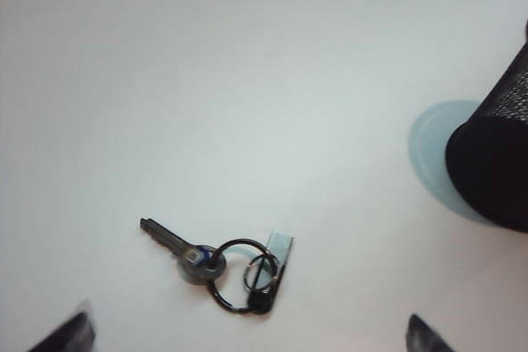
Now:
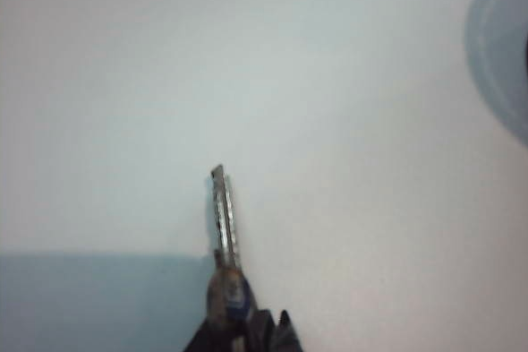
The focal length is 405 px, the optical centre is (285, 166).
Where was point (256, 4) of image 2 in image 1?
[291, 113]
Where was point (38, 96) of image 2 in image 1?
[173, 151]
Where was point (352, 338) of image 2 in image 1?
[325, 293]
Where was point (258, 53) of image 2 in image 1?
[289, 139]
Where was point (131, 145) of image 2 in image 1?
[217, 180]
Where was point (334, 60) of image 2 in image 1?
[331, 146]
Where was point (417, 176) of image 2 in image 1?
[372, 213]
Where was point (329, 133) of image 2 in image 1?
[324, 185]
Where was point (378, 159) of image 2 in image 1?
[350, 202]
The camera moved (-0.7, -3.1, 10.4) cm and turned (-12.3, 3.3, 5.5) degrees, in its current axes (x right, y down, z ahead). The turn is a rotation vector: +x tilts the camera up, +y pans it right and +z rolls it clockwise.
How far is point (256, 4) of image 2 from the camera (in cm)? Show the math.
Match in image 1: (291, 113)
Lens distortion: small
Without the rotation = (291, 113) rotated by (12.3, -3.3, -5.5) degrees = (258, 21)
Parallax in y = 21 - 4 = 17 px
Pixels from centre = 21 - 166 = -145 px
Depth = (focal length · move down - pixels from centre · move ahead) / parallax = (405 · (-3.1) - (-145) · 10.4) / 17 = (-1255.5 - (-1508)) / 17 = 252.5 / 17 = 14.9 cm
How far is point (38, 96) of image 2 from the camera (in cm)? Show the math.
Match in image 1: (173, 151)
Lens distortion: small
Without the rotation = (173, 151) rotated by (12.3, -3.3, -5.5) degrees = (138, 74)
Parallax in x = 138 - 38 = 100 px
Pixels from centre = 138 - 285 = -147 px
Depth = (focal length · move right - pixels from centre · move ahead) / parallax = (405 · (-0.7) - (-147) · 10.4) / 100 = (-283.5 - (-1528.8)) / 100 = 1245.3 / 100 = 12.5 cm
